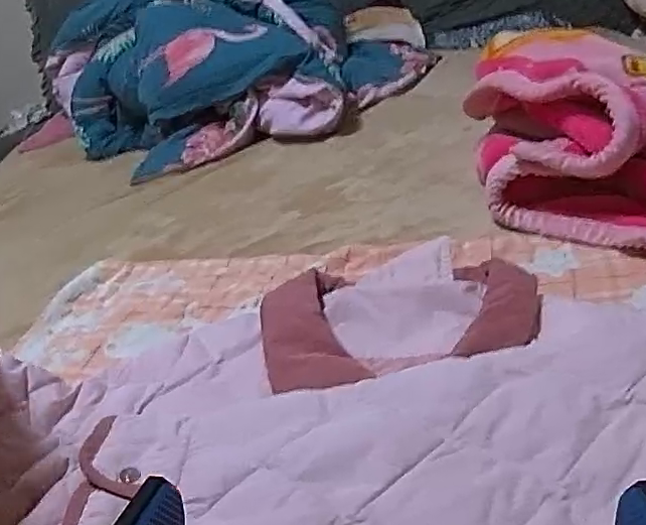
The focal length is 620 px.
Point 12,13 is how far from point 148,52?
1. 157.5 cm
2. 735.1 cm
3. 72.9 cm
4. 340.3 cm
1
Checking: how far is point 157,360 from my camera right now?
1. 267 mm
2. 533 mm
2
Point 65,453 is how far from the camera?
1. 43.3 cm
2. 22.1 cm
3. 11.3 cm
1
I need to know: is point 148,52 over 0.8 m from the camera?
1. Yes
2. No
1
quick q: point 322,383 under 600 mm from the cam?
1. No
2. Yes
2
